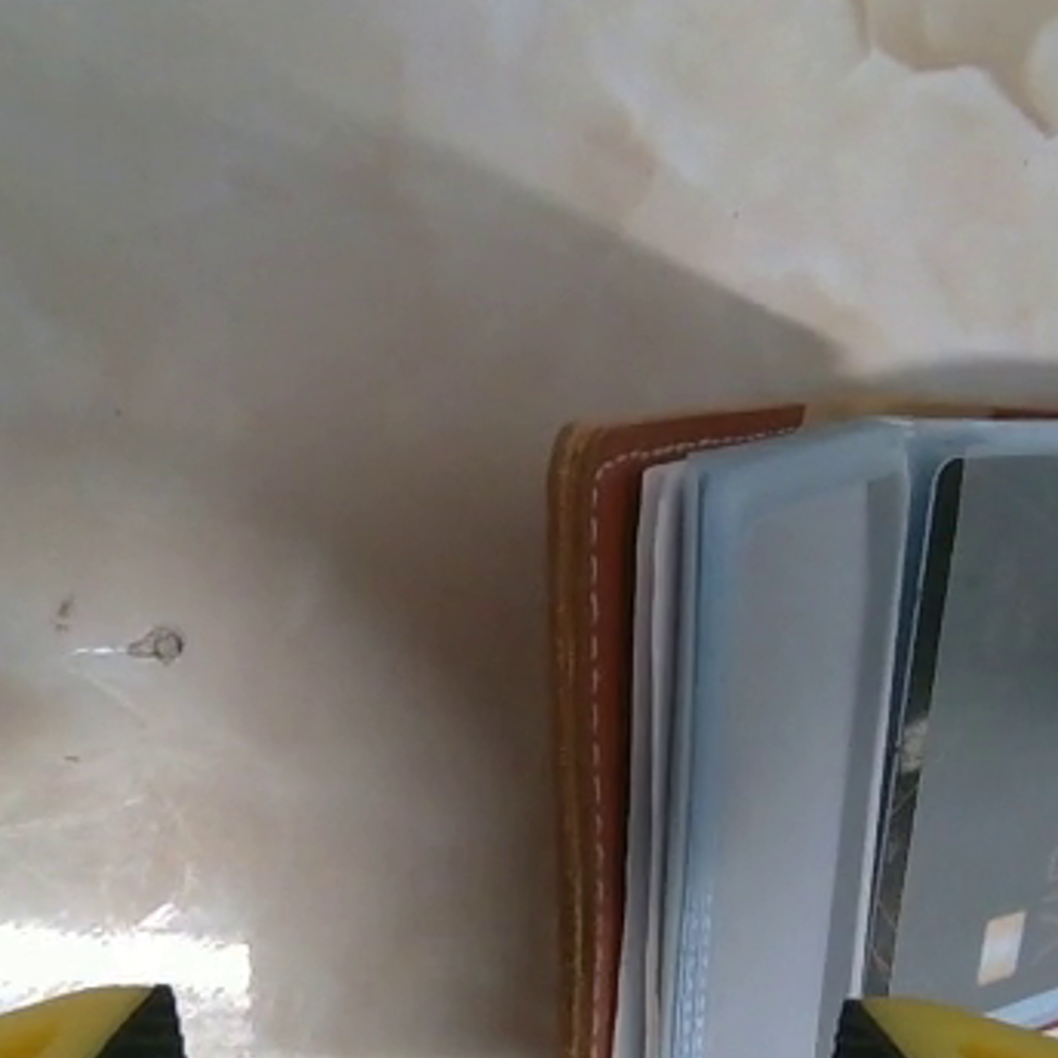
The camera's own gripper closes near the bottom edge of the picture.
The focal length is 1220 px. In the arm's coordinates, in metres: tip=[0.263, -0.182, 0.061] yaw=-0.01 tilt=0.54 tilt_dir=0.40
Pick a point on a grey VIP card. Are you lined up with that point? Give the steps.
Grey VIP card: pixel (1044, 739)
Going straight down, the gripper lands at: (295, 820)
Error right in the image ≈ 0.104 m
Error up in the image ≈ -0.003 m
Image right, in the arm's axes = (cos(yaw), sin(yaw)) = (cos(-0.01), sin(-0.01)) = (1.000, -0.010)
Image up, in the arm's axes = (-sin(yaw), cos(yaw)) = (0.010, 1.000)
Move = error right · image right + error up · image up = 0.104 · (1.000, -0.010) + (-0.003) · (0.010, 1.000) = (0.104, -0.004) m
New position = tip + move = (0.263, -0.182) + (0.104, -0.004) = (0.367, -0.186) m
Length of the move = √(0.104² + (-0.004)²) = 0.104 m
Lined up (within 0.02 m)? 0.104 ≥ 0.02, so no
